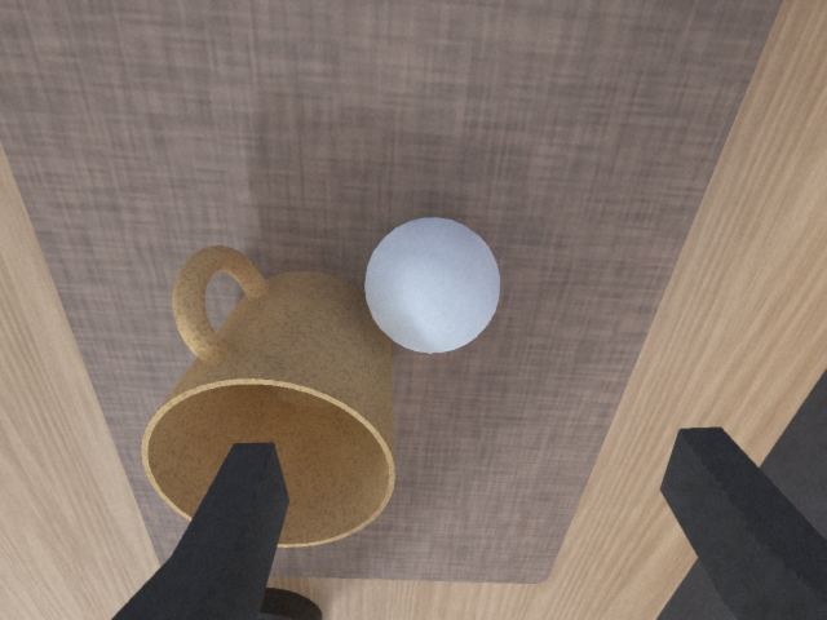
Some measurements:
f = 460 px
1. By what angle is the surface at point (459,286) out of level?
approximately 34°
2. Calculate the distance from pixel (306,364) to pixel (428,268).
approximately 2.2 inches
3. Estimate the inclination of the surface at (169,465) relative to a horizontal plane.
approximately 87°
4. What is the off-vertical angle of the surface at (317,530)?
approximately 3°
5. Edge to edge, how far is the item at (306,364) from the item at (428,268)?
approximately 0.3 inches
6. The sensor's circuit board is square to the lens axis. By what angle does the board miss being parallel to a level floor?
approximately 31°
